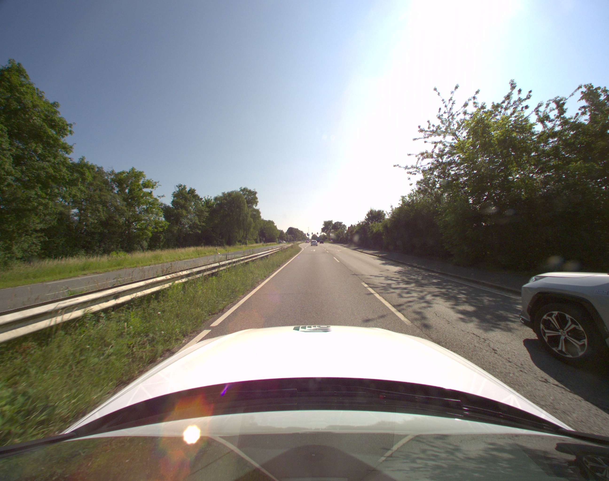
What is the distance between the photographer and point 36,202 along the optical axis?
1301cm

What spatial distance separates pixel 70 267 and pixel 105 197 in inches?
579

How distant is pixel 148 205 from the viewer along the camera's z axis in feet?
111

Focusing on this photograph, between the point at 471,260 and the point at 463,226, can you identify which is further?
the point at 471,260

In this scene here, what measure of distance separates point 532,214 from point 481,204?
7.02 feet

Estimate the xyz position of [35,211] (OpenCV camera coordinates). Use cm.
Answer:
(-1658, -168, 1383)

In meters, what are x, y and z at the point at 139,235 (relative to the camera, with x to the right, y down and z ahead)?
(-28.67, -0.63, 38.58)

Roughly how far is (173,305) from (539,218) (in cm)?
1219

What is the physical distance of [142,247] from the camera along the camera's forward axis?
34.6 m

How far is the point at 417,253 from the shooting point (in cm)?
1804

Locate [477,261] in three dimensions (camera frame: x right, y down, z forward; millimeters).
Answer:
(8707, 1129, 11761)

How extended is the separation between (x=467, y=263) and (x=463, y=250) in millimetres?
862

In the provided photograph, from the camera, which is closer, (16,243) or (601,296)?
(601,296)

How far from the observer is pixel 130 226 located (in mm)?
32791

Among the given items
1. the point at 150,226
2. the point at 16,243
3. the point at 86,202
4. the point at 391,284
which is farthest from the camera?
the point at 150,226

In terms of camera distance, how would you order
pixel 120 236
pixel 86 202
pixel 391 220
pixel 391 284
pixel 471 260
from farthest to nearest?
pixel 120 236
pixel 86 202
pixel 391 220
pixel 471 260
pixel 391 284

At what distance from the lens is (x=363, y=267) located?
12.8m

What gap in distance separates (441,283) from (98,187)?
35016mm

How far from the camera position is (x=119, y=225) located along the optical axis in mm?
28974

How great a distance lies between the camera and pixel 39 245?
14.0 metres

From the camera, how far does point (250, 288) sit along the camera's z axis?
7.21 meters

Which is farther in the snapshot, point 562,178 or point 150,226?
point 150,226

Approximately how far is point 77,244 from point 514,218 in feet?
123
